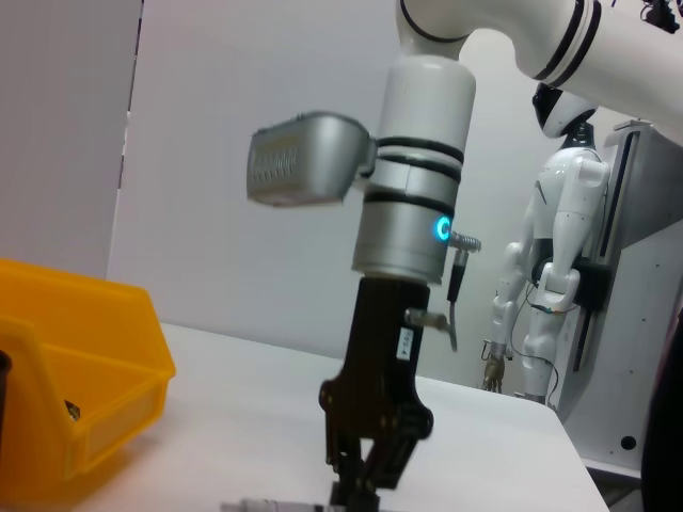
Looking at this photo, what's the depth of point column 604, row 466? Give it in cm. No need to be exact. 197 centimeters.
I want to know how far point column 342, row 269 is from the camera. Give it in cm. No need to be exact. 84 centimeters.
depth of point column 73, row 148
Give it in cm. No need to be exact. 73 centimeters.
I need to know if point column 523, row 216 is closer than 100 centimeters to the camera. Nope.
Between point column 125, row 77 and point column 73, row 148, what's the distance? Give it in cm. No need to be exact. 13 centimeters.
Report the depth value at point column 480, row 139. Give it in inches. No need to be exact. 93 inches.
